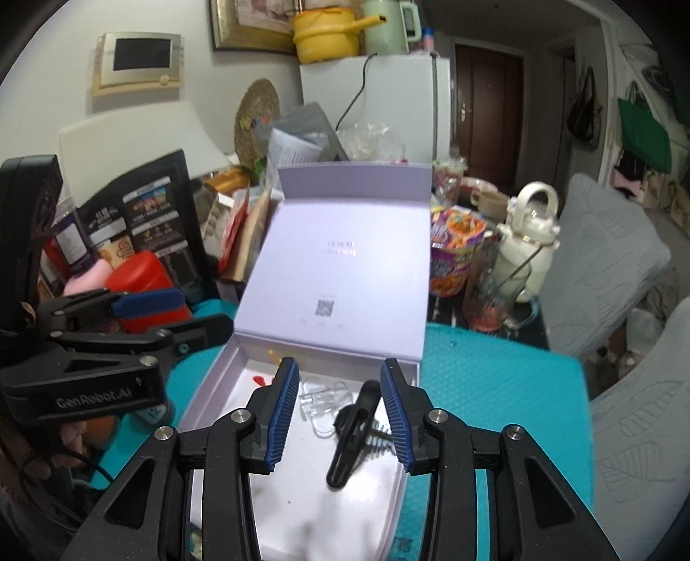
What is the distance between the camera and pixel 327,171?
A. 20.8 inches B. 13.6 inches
B. 13.6 inches
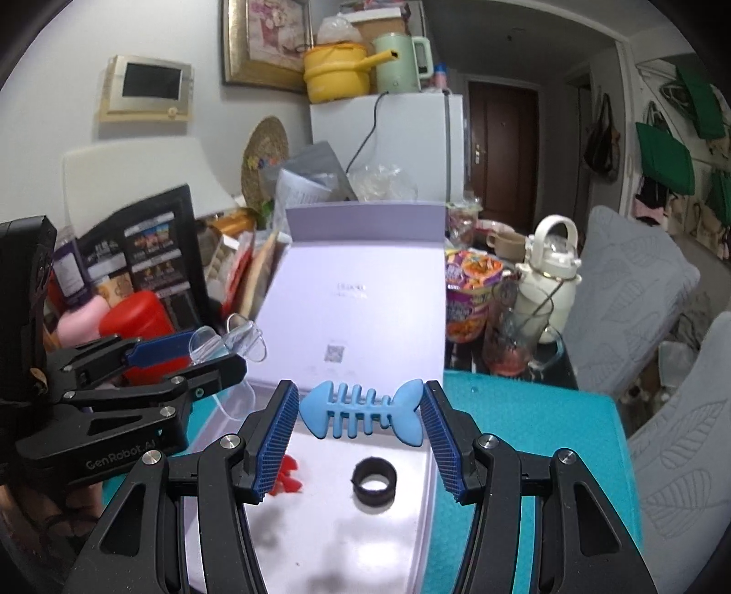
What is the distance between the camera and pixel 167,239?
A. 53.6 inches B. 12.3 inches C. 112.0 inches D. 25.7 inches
B. 12.3 inches
